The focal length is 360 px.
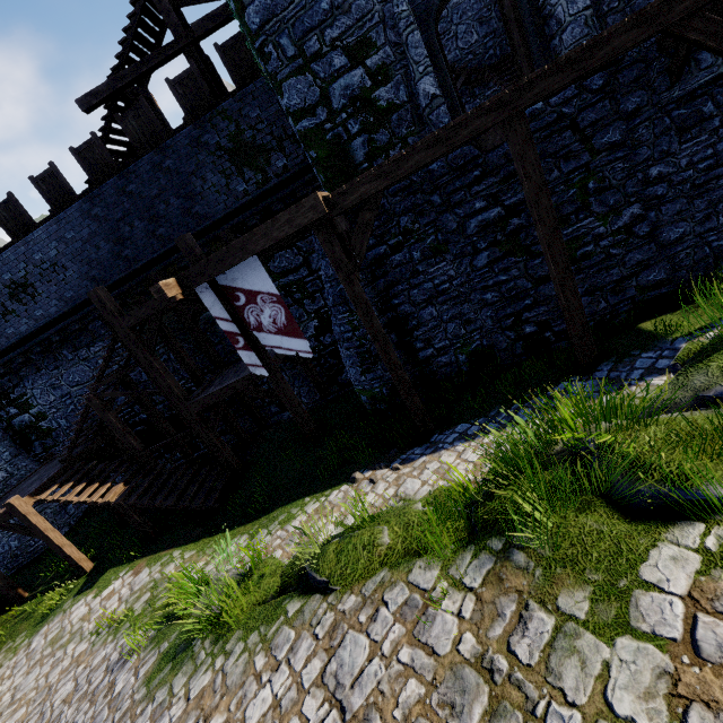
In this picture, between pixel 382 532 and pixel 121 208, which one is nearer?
pixel 382 532

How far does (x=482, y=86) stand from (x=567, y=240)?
1025 centimetres

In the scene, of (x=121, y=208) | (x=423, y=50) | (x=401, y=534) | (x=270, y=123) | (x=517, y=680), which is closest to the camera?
(x=517, y=680)

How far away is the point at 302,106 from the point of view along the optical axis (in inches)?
353

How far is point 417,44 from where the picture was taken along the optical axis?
8.12 meters

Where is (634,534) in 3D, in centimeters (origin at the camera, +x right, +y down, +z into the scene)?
(203, 129, 270)

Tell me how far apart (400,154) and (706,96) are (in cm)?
699

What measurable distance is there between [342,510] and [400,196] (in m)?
7.74

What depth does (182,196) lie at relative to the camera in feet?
38.6

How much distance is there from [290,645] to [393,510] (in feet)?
6.26

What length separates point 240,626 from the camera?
4.97 meters

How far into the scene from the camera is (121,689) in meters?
5.75

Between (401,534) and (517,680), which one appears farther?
(401,534)

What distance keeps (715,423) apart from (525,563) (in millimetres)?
2020

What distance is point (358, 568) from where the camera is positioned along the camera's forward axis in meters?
4.27

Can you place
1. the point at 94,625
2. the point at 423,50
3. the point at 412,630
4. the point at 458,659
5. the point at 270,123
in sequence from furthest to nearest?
the point at 270,123 > the point at 94,625 > the point at 423,50 > the point at 412,630 > the point at 458,659

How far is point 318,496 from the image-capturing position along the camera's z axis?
8812mm

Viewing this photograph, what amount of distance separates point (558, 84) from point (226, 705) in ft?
32.6

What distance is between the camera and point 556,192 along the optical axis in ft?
28.7

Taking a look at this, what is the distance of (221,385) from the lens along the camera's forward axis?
11.0 meters

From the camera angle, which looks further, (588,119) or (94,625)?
(94,625)

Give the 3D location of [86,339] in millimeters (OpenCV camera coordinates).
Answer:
(-10653, -853, 14000)

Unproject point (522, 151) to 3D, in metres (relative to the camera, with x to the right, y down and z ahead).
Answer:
(2.92, -3.80, 6.55)
